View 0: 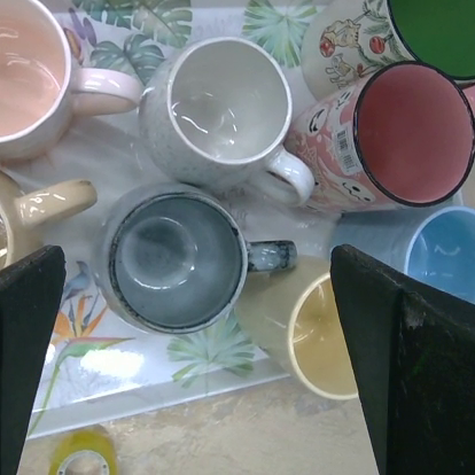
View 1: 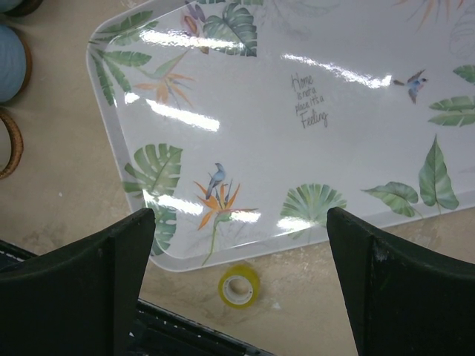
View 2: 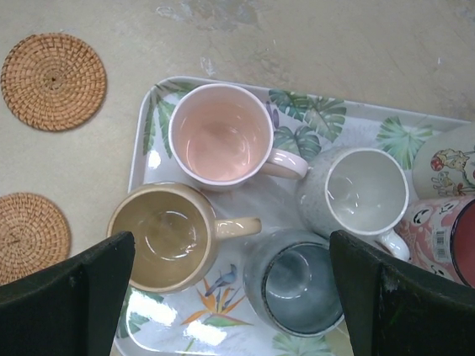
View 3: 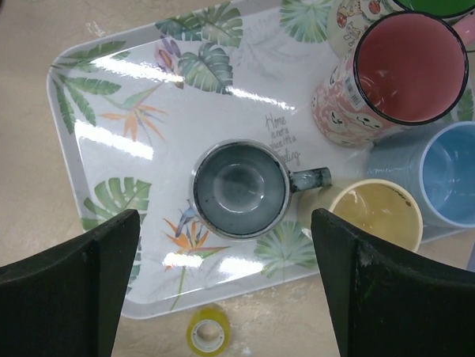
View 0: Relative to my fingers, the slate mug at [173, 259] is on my left.
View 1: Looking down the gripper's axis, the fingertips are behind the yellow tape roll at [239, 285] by 4.1 centimeters.
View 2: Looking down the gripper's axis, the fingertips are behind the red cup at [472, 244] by 9.0 centimeters.
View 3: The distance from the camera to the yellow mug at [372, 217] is 31.8 centimeters.
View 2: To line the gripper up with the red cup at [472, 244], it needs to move 24.1 centimeters right.
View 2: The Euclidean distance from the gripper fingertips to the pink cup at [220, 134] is 22.5 centimeters.
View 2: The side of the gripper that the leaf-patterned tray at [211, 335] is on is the left.
